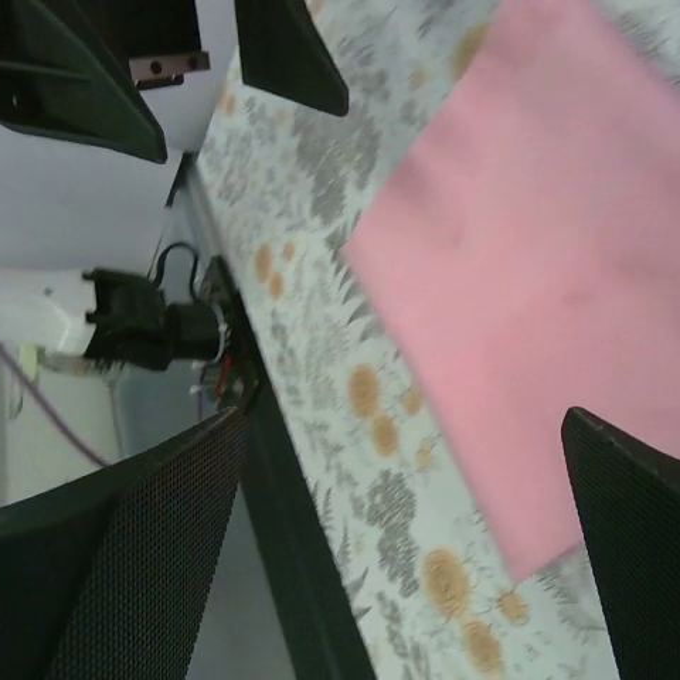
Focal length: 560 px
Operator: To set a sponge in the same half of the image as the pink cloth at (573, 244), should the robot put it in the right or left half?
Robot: right
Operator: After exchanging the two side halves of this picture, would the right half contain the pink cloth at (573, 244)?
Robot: no
